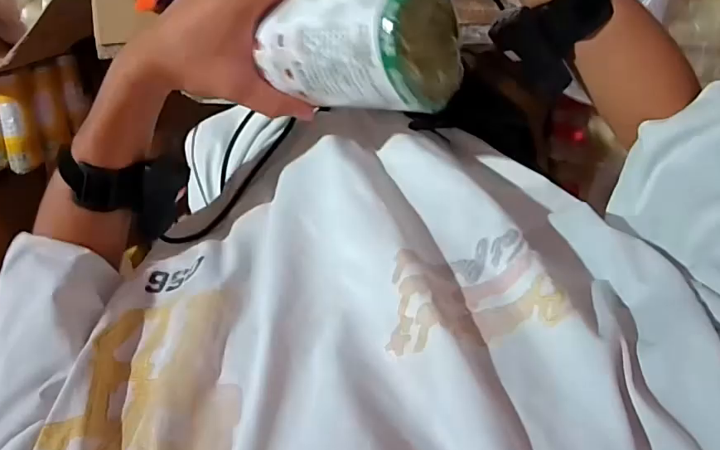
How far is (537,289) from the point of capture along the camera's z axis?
25.1 cm

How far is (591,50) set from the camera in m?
0.335

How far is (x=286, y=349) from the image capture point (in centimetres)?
25.9

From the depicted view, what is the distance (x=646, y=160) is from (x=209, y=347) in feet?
1.077

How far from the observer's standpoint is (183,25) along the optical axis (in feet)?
1.009

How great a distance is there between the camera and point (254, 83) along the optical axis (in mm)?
335

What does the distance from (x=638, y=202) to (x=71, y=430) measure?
1.314 feet

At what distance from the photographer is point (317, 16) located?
0.953 ft

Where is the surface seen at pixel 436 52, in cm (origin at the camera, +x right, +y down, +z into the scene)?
(4.9, -10.5, 30.0)

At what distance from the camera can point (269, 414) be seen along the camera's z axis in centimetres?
22.4

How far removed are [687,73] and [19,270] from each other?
519mm

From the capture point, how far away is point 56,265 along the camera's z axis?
319 mm

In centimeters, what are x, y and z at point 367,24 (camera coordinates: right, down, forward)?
(0.6, -11.1, 26.9)

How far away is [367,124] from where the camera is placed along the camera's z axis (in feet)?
1.446

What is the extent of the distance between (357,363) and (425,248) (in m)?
0.089

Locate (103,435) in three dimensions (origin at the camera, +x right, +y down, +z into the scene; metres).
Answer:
(-0.129, 0.116, 0.228)

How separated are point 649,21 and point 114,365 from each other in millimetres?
433

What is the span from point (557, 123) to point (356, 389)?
1188mm
